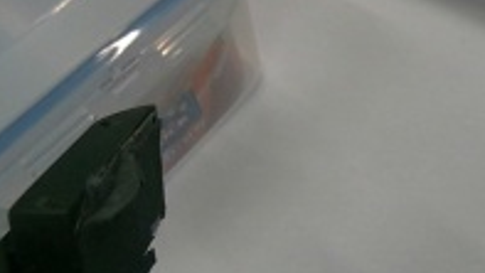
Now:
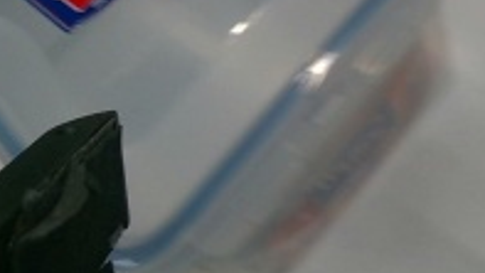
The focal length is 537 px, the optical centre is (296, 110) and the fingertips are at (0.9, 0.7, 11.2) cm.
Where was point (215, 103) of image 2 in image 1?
[17, 73]
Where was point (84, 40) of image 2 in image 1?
out of view
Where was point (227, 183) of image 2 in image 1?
[17, 141]
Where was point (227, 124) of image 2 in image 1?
[27, 91]
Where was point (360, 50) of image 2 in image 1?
[156, 32]
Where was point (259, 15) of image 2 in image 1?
[71, 0]
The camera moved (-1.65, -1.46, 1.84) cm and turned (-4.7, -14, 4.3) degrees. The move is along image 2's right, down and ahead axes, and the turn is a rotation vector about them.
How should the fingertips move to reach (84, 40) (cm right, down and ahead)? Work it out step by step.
In image 1: out of view, so can't triangulate
Depth ≈ 17.3 cm
Right of the camera = (x - centre x) · depth / focal length = (84 - 296) · 17.3 / 537 = -6.8 cm
Down from the camera = (y - centre y) · depth / focal length = (40 - 110) · 17.3 / 537 = -2.3 cm
From the fingertips = (right, down, depth) - fingertips = (-6.8, -2.3, 17.3) - (0.9, 0.7, 11.2) = (-7.7, -3.0, 6.1) cm
Would the fingertips close on that exact spot? no
